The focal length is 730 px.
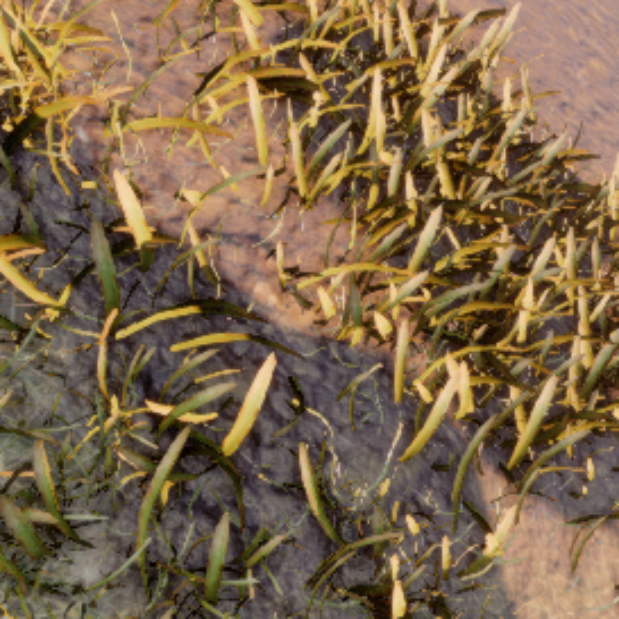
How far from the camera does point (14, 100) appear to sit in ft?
15.0

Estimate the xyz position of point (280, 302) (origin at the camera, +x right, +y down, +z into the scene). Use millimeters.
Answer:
(-162, -32, 4894)

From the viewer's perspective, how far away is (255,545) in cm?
361

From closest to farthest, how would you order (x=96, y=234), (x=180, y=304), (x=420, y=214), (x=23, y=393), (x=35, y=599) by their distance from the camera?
(x=35, y=599), (x=96, y=234), (x=23, y=393), (x=180, y=304), (x=420, y=214)

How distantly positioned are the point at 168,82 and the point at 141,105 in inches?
15.2

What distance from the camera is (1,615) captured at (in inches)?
114

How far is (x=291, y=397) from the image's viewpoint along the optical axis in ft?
14.8

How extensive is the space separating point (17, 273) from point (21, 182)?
0.87m

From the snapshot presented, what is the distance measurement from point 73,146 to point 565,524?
4116 millimetres

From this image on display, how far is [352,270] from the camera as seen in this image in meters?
5.16

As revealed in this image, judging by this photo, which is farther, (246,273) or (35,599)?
(246,273)

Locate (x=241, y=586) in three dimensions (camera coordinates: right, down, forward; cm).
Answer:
(-31, 134, 350)

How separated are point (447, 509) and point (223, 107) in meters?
3.10

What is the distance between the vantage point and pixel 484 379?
506cm

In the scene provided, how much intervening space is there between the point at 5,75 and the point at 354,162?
238 centimetres

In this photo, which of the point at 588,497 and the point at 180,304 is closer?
the point at 180,304

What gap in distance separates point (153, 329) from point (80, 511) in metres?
1.13

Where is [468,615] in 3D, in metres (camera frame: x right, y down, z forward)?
(0.99, 1.89, 4.27)

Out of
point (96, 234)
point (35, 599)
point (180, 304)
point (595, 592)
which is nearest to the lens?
point (35, 599)

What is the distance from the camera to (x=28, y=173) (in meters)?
4.44

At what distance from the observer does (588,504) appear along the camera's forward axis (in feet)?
17.7

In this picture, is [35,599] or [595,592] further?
[595,592]

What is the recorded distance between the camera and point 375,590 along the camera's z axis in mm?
3711
